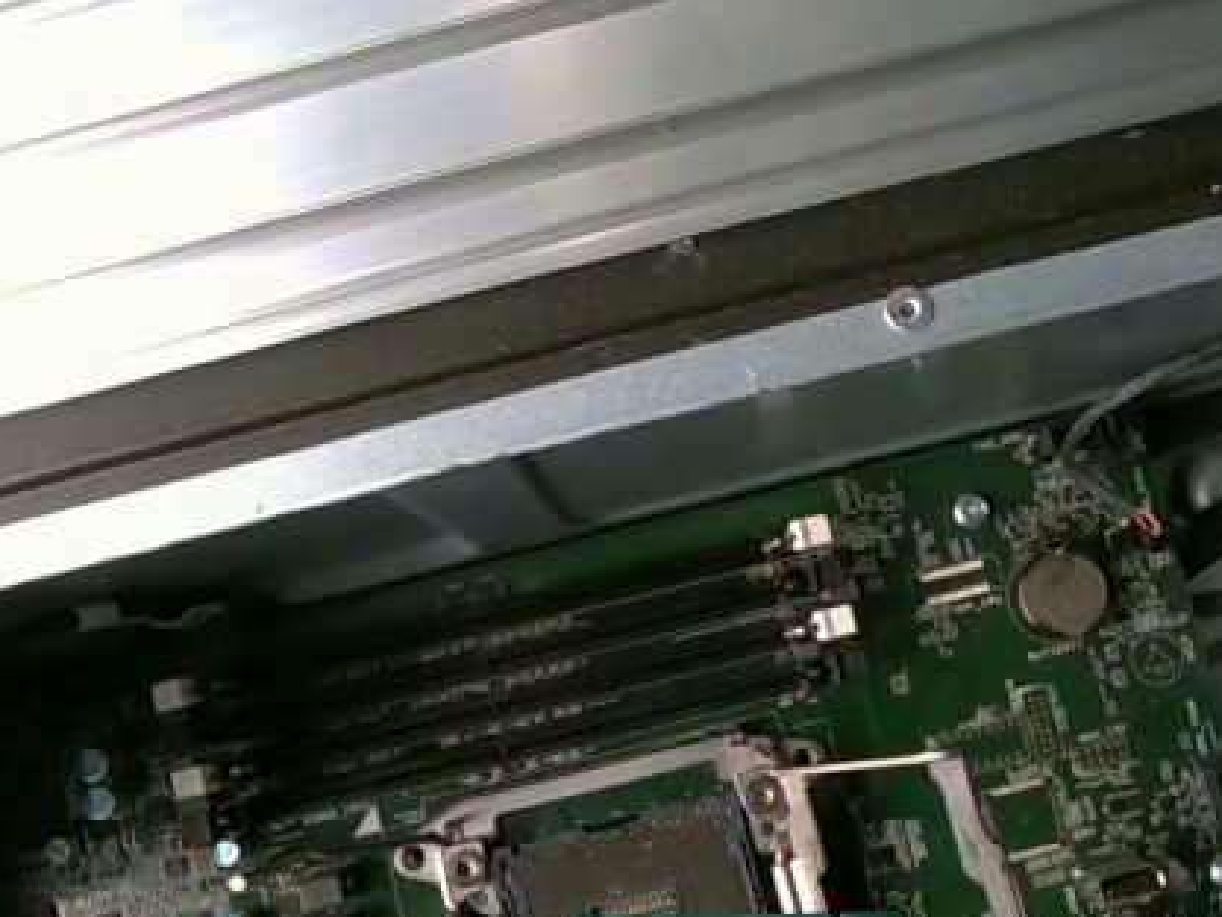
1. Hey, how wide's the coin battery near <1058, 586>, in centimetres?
Roughly 2.3 centimetres.
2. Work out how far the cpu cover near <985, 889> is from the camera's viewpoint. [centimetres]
Roughly 26.6 centimetres.
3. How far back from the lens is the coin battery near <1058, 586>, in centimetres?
Roughly 26.6 centimetres.
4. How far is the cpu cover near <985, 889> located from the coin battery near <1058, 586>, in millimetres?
Roughly 71 millimetres.
